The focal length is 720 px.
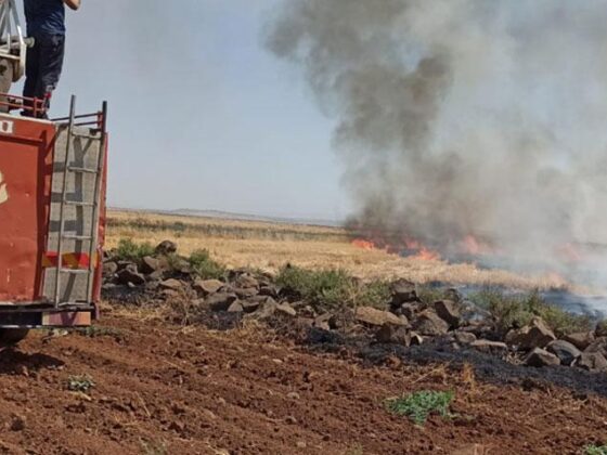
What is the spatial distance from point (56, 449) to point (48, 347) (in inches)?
148

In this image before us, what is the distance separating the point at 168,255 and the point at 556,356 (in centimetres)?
1171

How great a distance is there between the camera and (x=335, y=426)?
6.49m

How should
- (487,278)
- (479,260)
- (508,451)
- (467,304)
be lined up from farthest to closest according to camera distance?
(479,260) → (487,278) → (467,304) → (508,451)

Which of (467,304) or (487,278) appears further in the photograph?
(487,278)

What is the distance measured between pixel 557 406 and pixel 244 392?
11.1ft

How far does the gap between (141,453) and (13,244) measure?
2.98 metres

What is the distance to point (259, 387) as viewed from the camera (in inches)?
303

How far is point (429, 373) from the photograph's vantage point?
880cm

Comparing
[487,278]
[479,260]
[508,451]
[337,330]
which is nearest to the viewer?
[508,451]

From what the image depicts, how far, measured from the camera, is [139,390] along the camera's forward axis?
23.2 ft

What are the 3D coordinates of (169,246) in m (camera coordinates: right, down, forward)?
(-3.82, 0.54, 20.60)

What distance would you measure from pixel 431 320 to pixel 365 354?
2.39 metres

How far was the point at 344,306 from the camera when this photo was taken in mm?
12513

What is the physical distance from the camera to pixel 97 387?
7121 mm

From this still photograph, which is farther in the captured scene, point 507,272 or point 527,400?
point 507,272

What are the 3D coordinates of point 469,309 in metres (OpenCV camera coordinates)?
(3.20, 1.58, 13.66)

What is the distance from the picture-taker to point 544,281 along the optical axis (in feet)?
93.9

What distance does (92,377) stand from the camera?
24.4 ft

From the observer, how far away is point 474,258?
129 feet

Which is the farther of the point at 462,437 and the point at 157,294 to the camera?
the point at 157,294

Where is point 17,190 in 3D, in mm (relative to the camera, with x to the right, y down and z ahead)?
(-2853, -374, 7266)

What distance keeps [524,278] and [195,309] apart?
1868 centimetres
